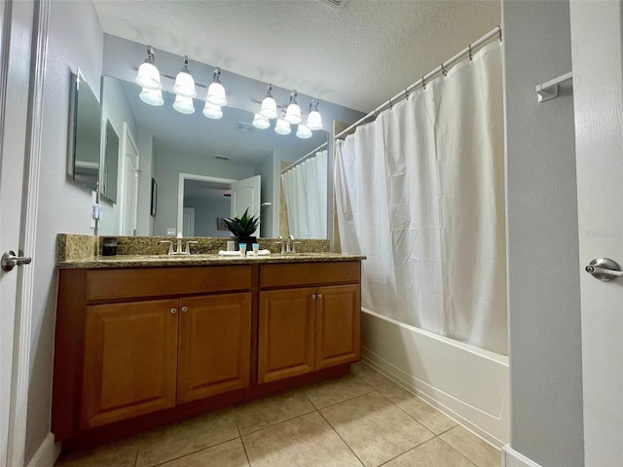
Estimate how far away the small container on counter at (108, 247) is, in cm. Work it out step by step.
Opposite edges: (109, 236), (109, 256)
Actual size ~ 11.6 cm
Apparent size = 256 - 236 = 20 px
Focal length ~ 250 px
Depth = focal length * actual size / apparent size = 250 * 11.6 / 20 = 145.0 cm
